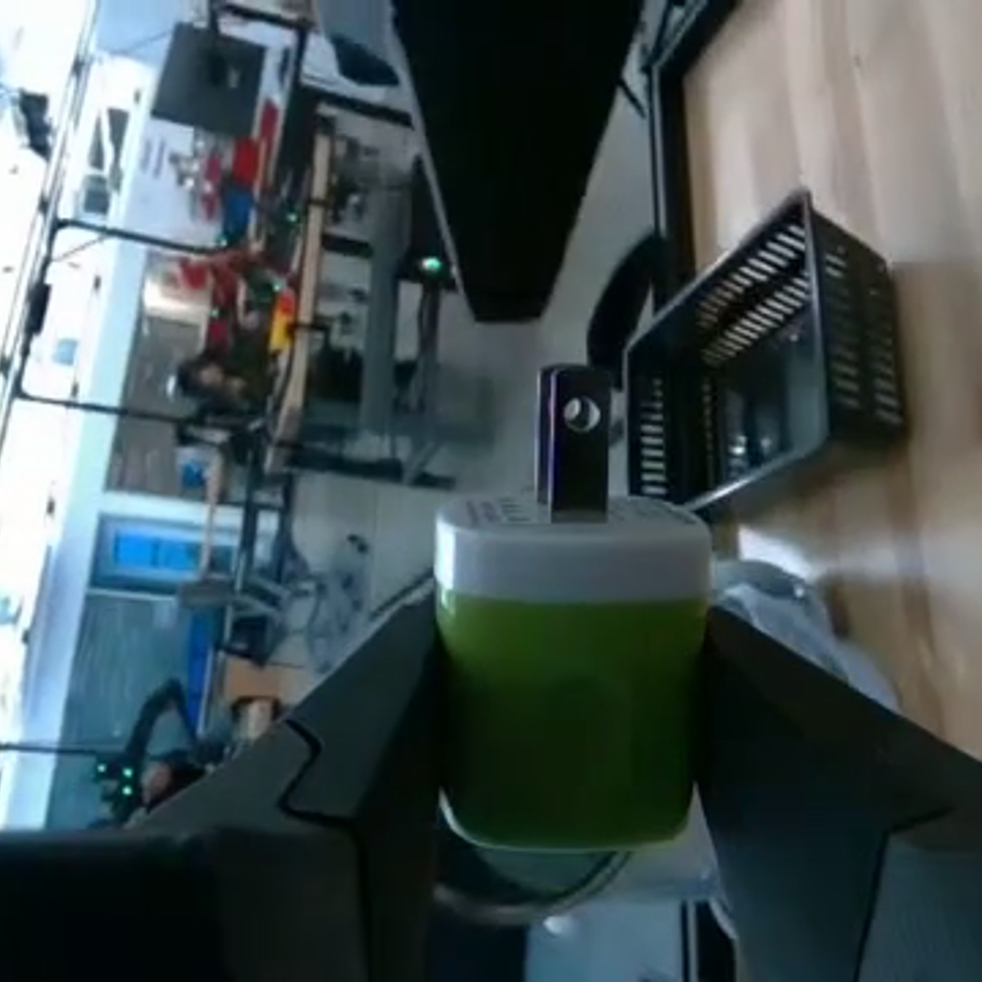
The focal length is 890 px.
Would the black tray located at 762,364 remain out ahead of the end effector after it moves 0.5 metres forward? (yes/no)
No.
Is it a move to the right to line the TCP up with the black tray located at 762,364? (yes/no)
Yes.
